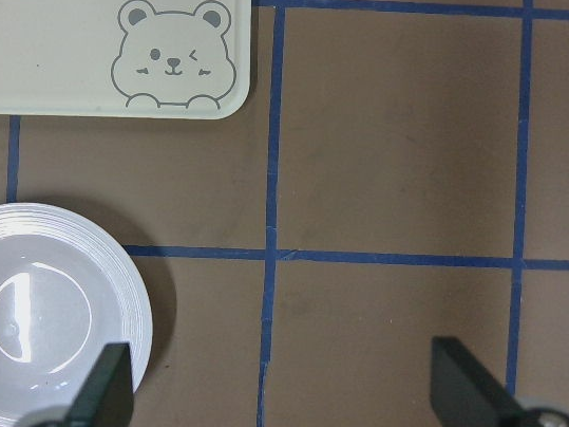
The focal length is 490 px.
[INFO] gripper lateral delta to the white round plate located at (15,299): 22.4 cm left.
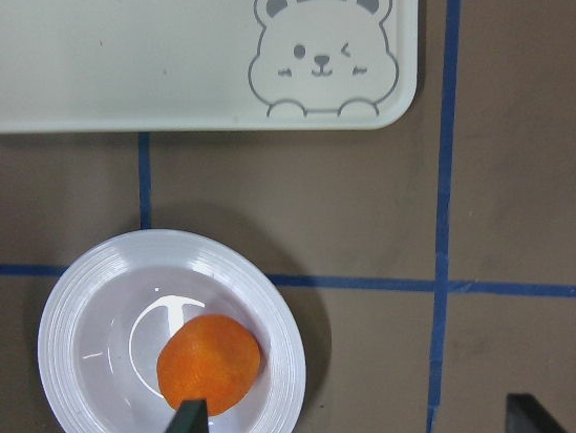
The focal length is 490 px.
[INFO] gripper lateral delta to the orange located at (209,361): 9.3 cm left.
